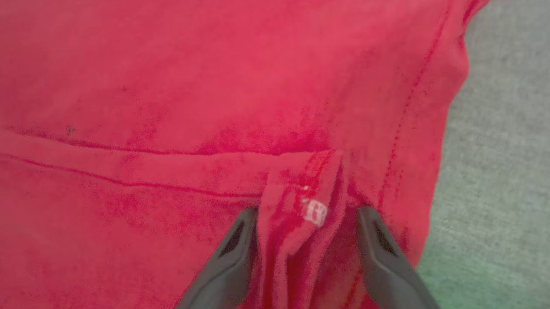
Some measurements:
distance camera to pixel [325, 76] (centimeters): 12
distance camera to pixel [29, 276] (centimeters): 12
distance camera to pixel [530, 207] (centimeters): 9
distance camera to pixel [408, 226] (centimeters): 10
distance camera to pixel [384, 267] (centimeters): 7
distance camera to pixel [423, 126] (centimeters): 11
